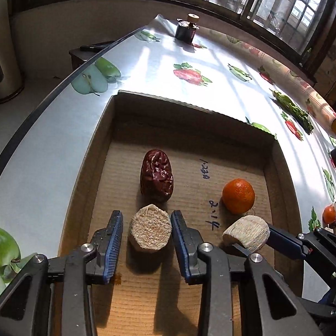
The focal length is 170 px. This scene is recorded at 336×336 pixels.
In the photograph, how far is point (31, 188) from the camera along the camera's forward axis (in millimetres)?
101

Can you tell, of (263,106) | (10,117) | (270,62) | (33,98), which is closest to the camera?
(263,106)

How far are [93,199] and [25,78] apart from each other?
1942mm

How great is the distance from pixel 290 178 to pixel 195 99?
0.165 metres

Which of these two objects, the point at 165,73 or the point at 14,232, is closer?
the point at 14,232

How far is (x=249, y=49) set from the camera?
1.383 ft

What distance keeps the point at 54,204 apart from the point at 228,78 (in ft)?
1.214

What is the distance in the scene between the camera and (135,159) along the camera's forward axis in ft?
0.491

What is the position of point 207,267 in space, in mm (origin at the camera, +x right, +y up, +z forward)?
(19, -45, 67)

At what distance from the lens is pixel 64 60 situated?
101.3 cm

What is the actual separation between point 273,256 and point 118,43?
387 mm

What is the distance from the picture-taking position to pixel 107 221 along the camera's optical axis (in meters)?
0.117

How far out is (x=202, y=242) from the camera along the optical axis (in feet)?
0.273

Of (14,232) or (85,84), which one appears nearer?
(14,232)

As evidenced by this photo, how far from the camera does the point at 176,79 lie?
0.247 m

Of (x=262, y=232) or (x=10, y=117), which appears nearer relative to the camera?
(x=262, y=232)

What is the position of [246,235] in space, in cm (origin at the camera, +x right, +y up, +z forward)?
(5.9, -4.8, 10.8)

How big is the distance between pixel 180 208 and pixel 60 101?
0.155 m

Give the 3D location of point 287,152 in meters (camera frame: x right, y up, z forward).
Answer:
(0.210, 0.027, 0.239)

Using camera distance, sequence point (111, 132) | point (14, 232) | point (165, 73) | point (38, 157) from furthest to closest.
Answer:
point (165, 73)
point (111, 132)
point (38, 157)
point (14, 232)

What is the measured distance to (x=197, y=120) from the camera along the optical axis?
0.169m

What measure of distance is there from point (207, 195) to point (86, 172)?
4.12 inches

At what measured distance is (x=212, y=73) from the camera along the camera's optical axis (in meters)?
0.299
